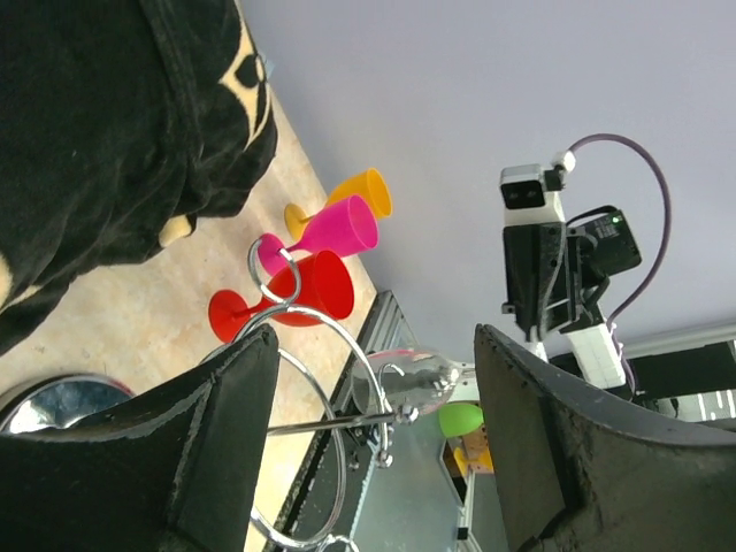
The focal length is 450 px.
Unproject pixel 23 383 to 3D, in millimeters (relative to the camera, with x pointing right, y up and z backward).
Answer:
(-283, -86, -358)

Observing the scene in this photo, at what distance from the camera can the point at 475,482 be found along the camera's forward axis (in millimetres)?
1208

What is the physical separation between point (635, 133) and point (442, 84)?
0.358 meters

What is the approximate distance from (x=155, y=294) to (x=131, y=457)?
1.575 feet

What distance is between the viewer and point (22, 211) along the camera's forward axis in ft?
0.740

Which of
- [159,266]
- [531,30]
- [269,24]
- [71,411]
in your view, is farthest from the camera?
[269,24]

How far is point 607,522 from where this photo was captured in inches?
2.59

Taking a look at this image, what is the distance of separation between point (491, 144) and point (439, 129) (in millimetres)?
104

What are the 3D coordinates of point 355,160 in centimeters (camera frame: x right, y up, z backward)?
(-3.8, 24.4, -94.3)

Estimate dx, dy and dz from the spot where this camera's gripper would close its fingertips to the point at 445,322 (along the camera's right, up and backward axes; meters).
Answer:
(0.173, -0.092, -0.941)

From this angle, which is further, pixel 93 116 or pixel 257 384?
pixel 93 116

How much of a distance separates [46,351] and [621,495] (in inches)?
17.70

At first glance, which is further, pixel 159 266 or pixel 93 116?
pixel 159 266

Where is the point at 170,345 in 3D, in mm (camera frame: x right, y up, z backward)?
(-224, -76, -494)

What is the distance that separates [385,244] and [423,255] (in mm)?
90

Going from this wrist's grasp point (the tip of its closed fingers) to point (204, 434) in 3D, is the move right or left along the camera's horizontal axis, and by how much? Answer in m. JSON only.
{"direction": "left", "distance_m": 0.034}

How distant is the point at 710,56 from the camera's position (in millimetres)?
717

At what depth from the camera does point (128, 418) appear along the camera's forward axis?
0.075m

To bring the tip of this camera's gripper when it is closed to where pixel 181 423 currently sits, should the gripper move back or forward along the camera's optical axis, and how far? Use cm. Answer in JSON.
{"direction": "back", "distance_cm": 7.2}

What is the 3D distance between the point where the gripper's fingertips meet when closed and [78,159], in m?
0.220

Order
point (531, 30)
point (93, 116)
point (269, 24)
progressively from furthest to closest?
point (269, 24) > point (531, 30) > point (93, 116)

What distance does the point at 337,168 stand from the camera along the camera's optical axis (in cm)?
96.0

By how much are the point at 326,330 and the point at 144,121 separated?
52.3 centimetres

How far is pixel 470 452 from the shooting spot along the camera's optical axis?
3.933 ft

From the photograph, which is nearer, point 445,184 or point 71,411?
point 71,411

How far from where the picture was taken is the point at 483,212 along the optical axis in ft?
3.063

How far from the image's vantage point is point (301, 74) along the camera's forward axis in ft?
2.897
